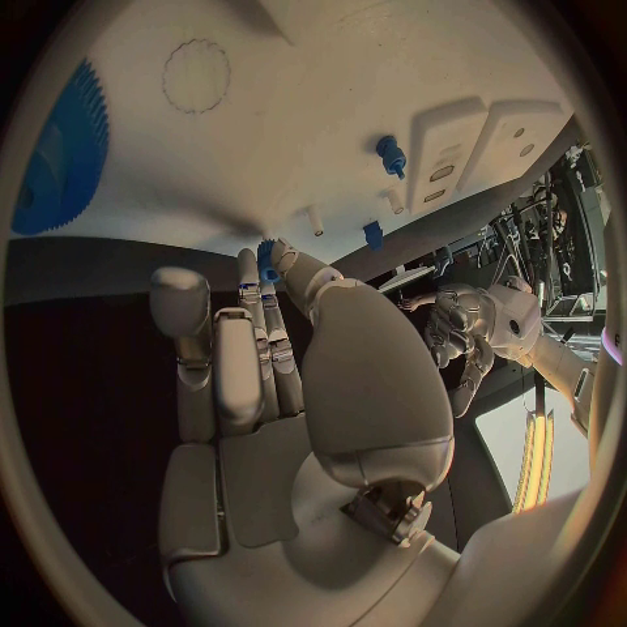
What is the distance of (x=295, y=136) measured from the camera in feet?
0.22

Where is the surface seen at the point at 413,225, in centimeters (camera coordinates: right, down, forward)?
(15.6, -10.5, 22.1)

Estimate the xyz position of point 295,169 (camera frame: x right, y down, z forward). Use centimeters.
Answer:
(-0.7, -6.4, 8.5)

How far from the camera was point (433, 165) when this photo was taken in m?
0.09

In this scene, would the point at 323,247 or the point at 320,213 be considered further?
the point at 323,247

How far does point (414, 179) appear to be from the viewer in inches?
4.29

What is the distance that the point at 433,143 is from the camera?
7.2cm

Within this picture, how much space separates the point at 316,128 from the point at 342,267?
0.27 metres

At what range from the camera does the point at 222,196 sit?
83 millimetres

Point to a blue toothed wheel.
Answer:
[58,145]

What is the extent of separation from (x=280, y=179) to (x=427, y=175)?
0.11m

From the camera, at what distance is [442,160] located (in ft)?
0.28

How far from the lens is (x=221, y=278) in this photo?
0.630ft

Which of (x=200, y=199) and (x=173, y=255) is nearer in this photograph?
(x=200, y=199)

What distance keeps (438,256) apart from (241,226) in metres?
1.49

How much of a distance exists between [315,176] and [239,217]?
0.176 ft

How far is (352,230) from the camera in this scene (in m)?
0.18

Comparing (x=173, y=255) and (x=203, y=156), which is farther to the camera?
(x=173, y=255)
